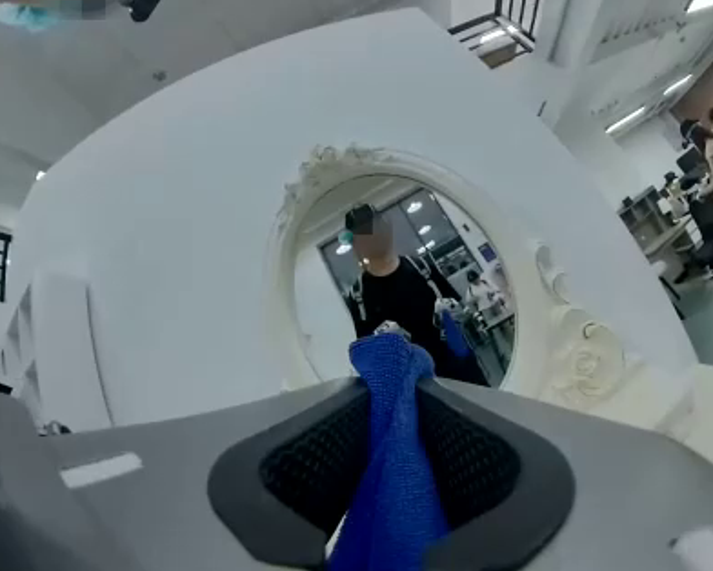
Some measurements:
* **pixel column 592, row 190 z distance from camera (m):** 0.44
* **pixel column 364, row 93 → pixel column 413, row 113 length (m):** 0.16
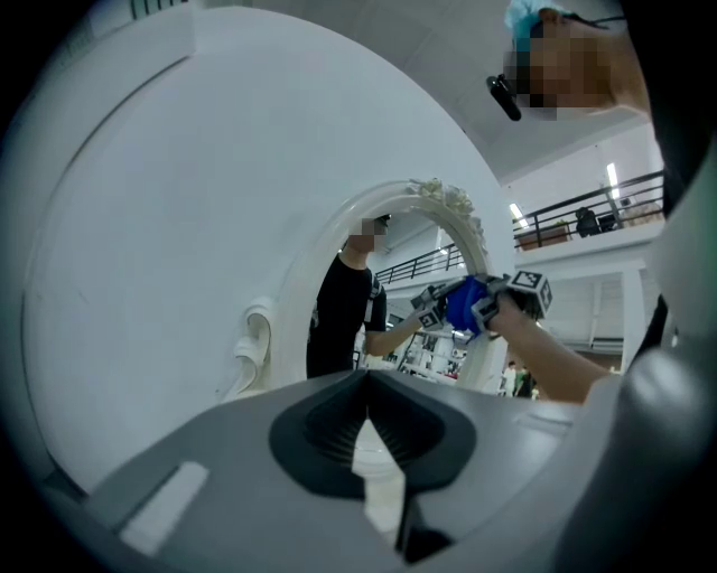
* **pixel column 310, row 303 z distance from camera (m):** 0.23
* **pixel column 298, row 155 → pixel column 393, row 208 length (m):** 0.22
